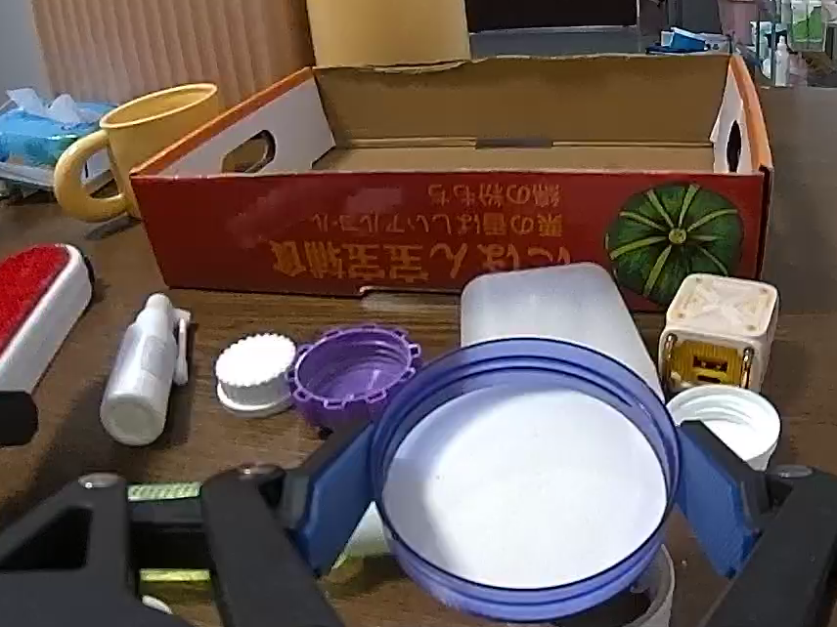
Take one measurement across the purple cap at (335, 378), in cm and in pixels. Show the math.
True span ≈ 5.2 cm
Endpoints: (290, 388), (419, 362)
Apparent span = sqrt((419 - 290)^2 + (388 - 362)^2) = 132 px
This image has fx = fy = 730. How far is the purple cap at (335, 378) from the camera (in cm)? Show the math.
Distance from the camera = focal length * true span / apparent span = 730 * 5.2 / 132 = 28.8 cm
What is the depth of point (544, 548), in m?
0.126
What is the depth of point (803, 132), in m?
0.537
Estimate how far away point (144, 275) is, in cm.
40.8
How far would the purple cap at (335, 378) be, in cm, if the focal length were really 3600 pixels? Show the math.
Distance from the camera = focal length * true span / apparent span = 3600 * 5.2 / 132 = 141.8 cm
